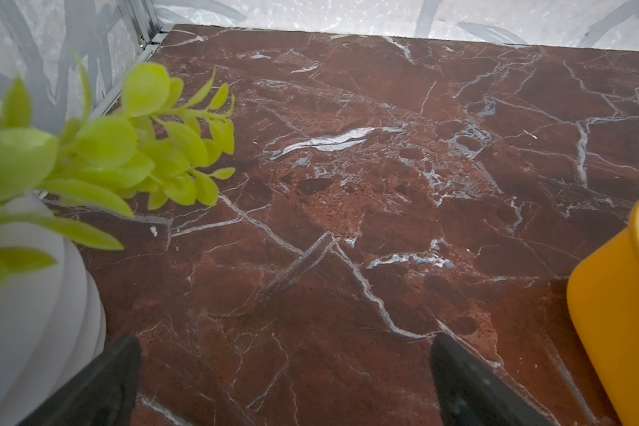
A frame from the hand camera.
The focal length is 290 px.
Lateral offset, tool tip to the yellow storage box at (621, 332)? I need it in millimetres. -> Right 151 millimetres
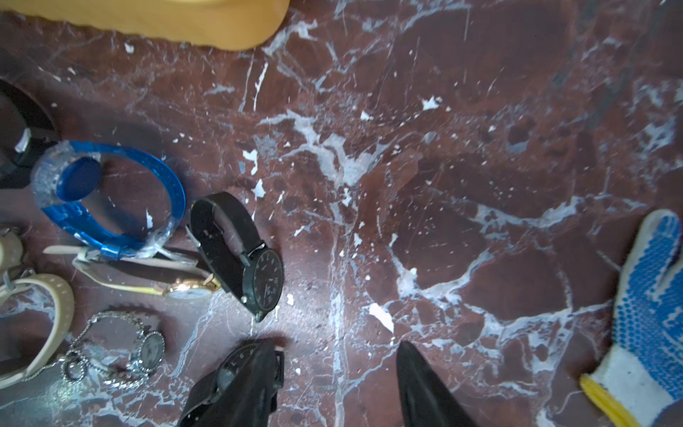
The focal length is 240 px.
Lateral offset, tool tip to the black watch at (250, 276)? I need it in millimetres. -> Left 55 millimetres
